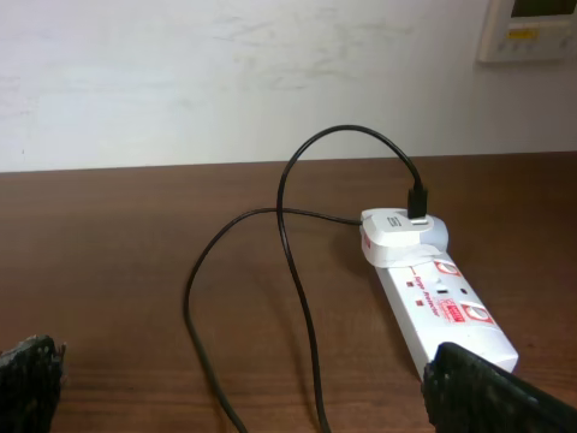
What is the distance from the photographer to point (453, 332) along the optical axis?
0.292 m

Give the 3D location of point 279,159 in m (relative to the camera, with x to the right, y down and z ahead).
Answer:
(-0.016, -0.091, 0.625)

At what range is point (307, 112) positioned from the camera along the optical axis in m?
0.593

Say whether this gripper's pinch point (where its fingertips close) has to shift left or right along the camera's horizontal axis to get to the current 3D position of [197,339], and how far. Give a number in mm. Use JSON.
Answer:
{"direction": "left", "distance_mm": 63}

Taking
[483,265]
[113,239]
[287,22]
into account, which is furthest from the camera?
[287,22]

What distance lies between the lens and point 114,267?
0.386 meters

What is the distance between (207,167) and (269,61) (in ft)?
0.599

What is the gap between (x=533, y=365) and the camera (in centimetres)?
30.0

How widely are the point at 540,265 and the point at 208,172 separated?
16.74 inches

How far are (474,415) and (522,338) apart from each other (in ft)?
0.938

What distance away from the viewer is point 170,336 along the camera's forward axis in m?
0.311

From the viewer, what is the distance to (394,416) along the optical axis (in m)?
0.262

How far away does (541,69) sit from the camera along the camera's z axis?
597 millimetres

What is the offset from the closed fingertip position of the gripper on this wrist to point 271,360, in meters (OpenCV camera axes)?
(-0.004, 0.074, 0.202)

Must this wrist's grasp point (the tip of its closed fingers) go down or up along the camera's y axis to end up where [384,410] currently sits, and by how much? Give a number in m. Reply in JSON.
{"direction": "down", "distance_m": 0.094}

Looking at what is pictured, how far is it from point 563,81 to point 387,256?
0.470 meters

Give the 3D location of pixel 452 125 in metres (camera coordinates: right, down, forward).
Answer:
(0.250, -0.140, 0.628)

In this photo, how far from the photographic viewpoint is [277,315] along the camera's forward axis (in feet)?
1.104

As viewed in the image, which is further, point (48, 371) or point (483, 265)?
point (483, 265)

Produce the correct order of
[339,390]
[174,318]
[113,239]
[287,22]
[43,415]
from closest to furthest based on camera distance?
[43,415] → [339,390] → [174,318] → [113,239] → [287,22]

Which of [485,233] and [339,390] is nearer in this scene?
[339,390]

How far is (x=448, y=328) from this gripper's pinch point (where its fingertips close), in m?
0.240

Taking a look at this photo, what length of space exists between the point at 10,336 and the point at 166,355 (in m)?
0.140

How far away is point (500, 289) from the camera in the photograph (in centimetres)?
37.2

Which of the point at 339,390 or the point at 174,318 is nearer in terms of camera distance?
the point at 339,390

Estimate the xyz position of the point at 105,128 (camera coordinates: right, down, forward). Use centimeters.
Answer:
(-28.0, -13.5, 56.8)
